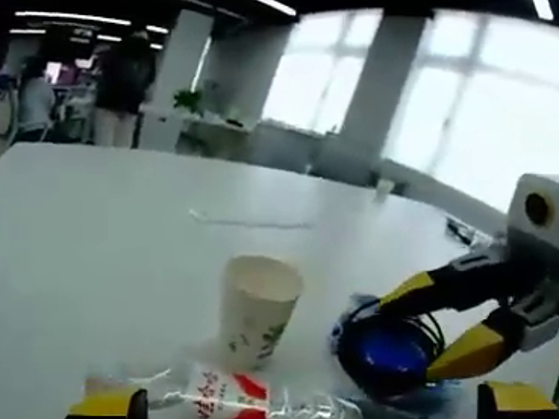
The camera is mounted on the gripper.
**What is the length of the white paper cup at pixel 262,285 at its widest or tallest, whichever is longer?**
9.9 cm

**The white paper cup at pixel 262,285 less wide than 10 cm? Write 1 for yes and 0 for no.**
1

